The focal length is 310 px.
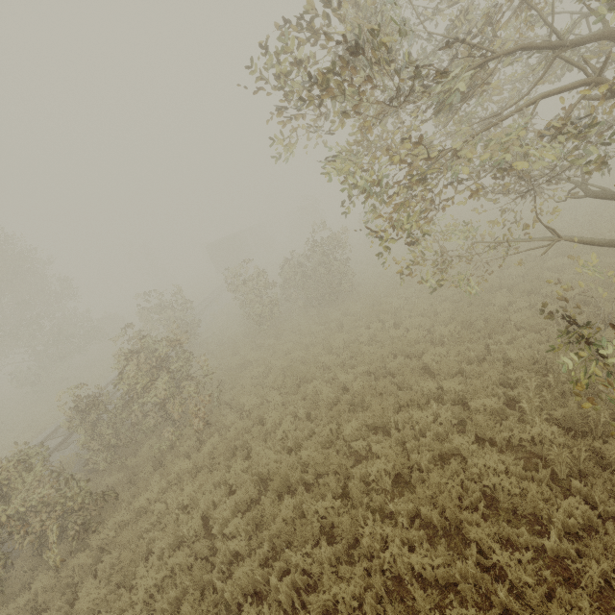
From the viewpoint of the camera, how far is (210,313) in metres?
24.4

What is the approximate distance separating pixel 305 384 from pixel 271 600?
5.94 m

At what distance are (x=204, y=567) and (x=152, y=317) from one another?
1429 cm

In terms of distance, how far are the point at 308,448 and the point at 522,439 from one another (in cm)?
472

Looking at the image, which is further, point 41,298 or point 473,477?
point 41,298

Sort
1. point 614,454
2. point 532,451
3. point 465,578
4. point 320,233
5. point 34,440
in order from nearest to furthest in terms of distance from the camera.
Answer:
1. point 465,578
2. point 614,454
3. point 532,451
4. point 34,440
5. point 320,233

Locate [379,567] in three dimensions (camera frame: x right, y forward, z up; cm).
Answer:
(122, 523, -442)

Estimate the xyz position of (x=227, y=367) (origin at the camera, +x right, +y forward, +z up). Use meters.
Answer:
(-3.89, 14.92, -2.91)

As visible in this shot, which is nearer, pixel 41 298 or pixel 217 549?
pixel 217 549

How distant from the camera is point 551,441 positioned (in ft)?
20.3

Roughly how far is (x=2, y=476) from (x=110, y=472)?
3.70 metres

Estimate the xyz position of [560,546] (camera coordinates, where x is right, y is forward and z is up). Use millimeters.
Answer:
(3821, 4641, -3604)

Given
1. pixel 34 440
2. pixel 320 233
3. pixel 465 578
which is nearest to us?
pixel 465 578

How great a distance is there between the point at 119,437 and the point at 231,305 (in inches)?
600

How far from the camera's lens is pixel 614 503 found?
505 centimetres

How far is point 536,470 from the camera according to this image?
19.5ft

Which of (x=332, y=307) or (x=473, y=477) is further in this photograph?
(x=332, y=307)

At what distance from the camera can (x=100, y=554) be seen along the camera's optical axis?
7.46m

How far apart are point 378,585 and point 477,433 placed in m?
3.67

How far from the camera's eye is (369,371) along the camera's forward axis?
10945 millimetres

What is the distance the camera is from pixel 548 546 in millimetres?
4688

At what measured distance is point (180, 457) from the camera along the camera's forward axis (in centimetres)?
957
